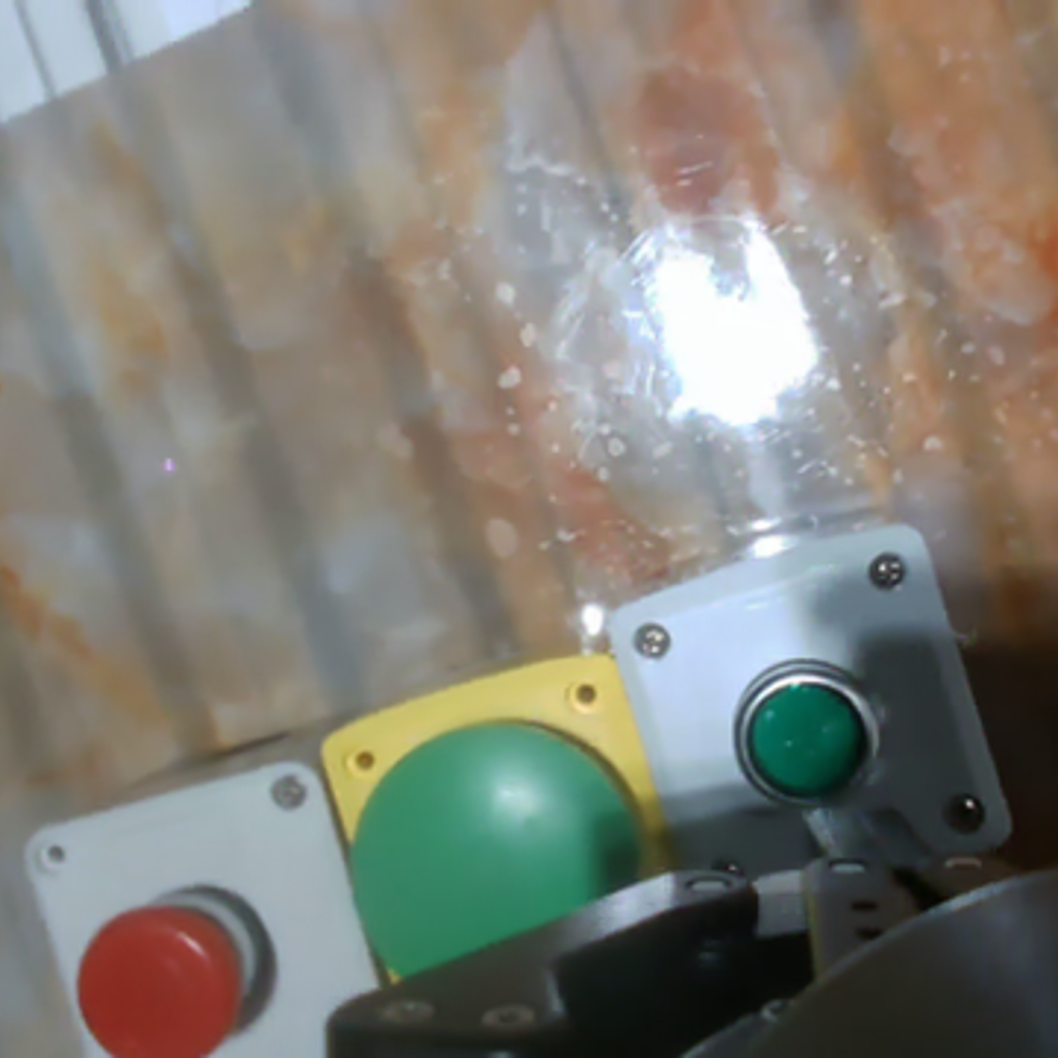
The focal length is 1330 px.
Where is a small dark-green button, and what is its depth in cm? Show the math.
Position in the image: (803, 724)
Edges: (747, 742), (865, 742)
Size in the image = 865 - 747 = 118 px
Physical size ≈ 2.4 cm
Distance from the camera = focal length · physical size / size in the image = 1330 · 2.4 / 118 = 27.1 cm
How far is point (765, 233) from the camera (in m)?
0.346
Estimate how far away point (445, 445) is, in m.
0.357
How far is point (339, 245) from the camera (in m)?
0.357
